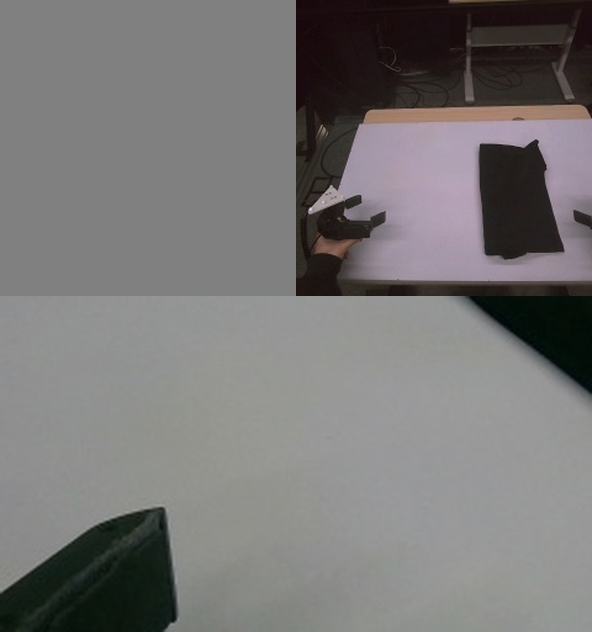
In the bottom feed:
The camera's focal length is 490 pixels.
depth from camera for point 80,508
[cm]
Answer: It's 19.1 centimetres away.
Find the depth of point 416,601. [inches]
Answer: It's 7.0 inches away.
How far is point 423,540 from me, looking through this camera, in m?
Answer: Estimated at 0.199 metres.
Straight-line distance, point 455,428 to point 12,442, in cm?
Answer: Best guess: 20.1 centimetres.
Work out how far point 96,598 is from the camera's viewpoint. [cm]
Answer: The camera is 7.0 centimetres from point 96,598.
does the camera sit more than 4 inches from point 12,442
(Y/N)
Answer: Y
